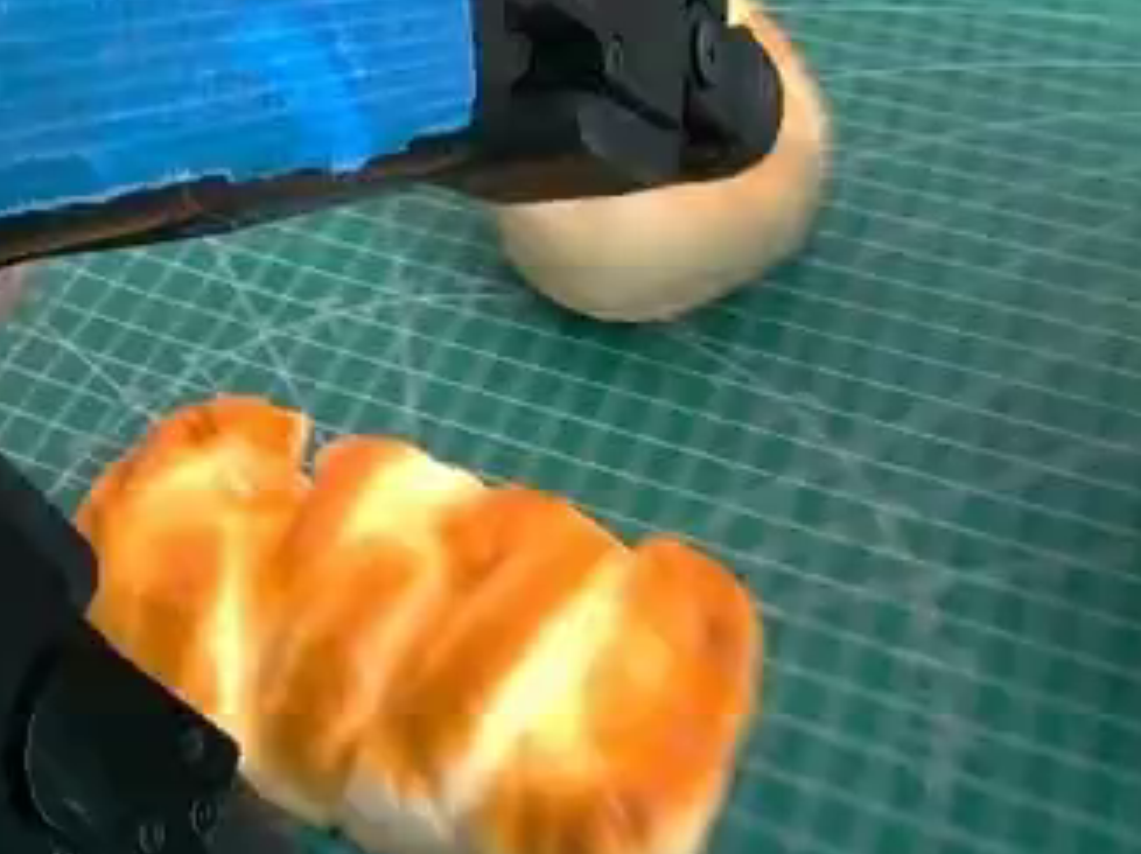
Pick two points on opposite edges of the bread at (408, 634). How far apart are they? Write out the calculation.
Real size ≈ 5.6 cm
Edge pixels: (339, 825), (467, 473)
Size in the image = √((467 - 339)² + (825 - 473)²) = 375 px
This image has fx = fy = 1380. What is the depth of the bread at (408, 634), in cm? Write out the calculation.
Distance from the camera = focal length × real size / size in the image = 1380 × 5.6 / 375 = 20.6 cm
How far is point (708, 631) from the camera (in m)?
0.196
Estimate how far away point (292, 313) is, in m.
0.297
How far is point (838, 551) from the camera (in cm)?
24.9
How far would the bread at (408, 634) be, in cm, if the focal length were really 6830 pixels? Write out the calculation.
Distance from the camera = focal length × real size / size in the image = 6830 × 5.6 / 375 = 102.0 cm
